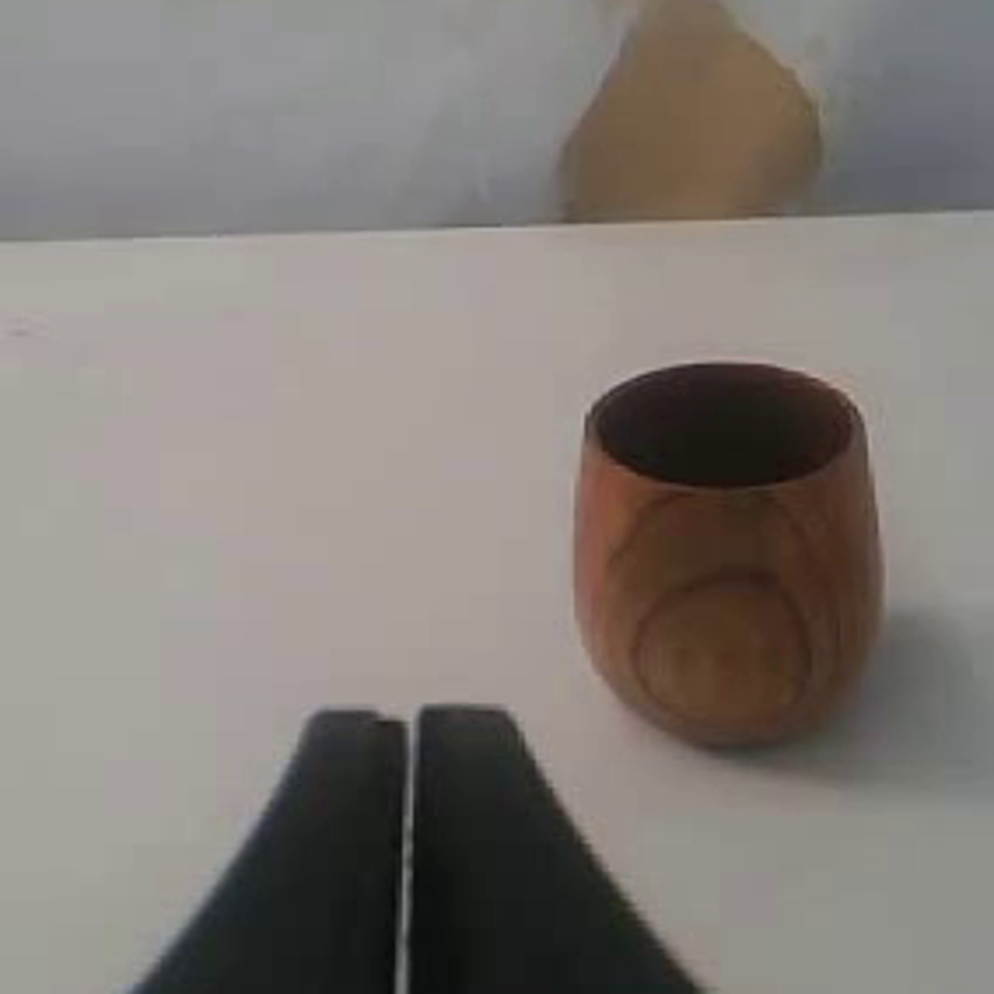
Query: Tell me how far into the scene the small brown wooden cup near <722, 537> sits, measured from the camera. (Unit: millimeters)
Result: approximately 388 millimeters
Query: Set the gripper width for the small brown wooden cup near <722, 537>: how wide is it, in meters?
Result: approximately 0.071 meters
